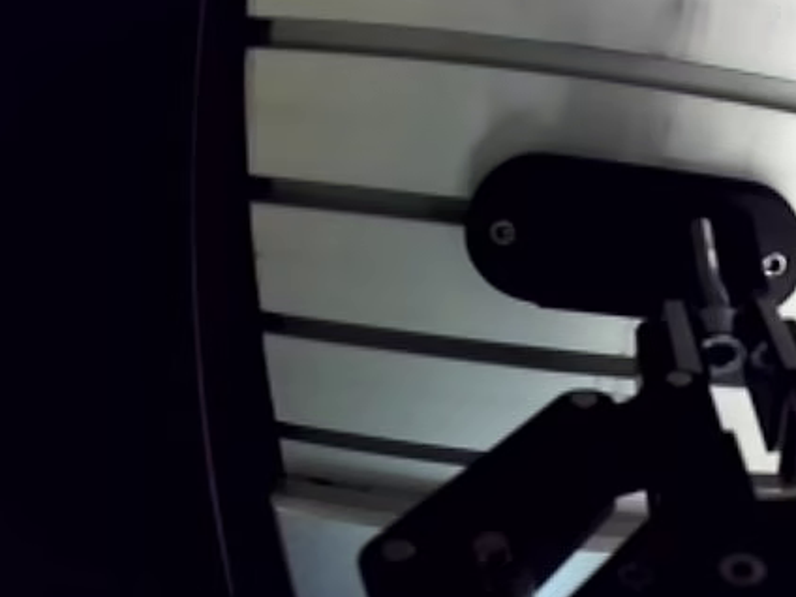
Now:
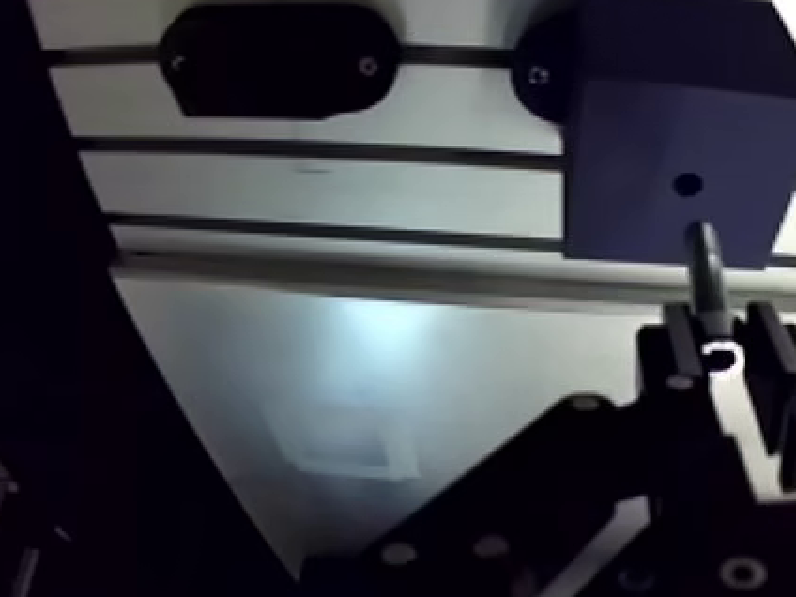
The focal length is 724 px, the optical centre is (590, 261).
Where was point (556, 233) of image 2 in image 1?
out of view
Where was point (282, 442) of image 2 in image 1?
out of view
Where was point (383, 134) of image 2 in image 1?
hidden
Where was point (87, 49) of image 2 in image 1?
[320, 189]
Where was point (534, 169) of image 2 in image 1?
out of view
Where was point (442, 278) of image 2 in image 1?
hidden
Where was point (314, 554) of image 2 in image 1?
out of view
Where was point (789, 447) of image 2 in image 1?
on the gripper
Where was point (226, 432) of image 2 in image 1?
out of view
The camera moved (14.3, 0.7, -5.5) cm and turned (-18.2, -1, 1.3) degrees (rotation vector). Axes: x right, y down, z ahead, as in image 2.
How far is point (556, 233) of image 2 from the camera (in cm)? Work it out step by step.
Match in image 1: out of view, so can't triangulate
Depth ≈ 34.0 cm
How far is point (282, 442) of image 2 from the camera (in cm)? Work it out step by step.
Match in image 1: out of view, so can't triangulate
Depth ≈ 45.6 cm
